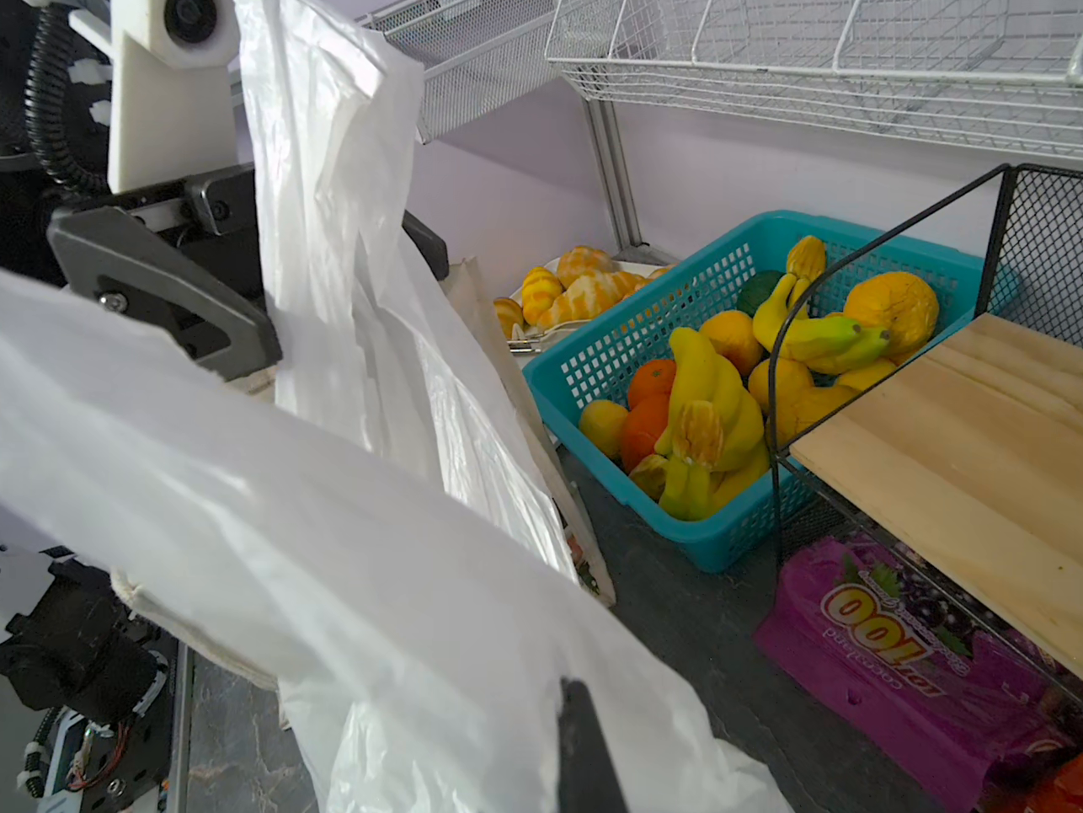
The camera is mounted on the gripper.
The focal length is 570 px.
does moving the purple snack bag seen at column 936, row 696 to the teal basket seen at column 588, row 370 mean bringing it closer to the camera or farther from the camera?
farther

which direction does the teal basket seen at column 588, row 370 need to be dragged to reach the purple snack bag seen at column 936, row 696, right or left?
right

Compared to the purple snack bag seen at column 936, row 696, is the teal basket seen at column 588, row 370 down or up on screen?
up

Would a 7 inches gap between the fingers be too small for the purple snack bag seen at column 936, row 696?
no

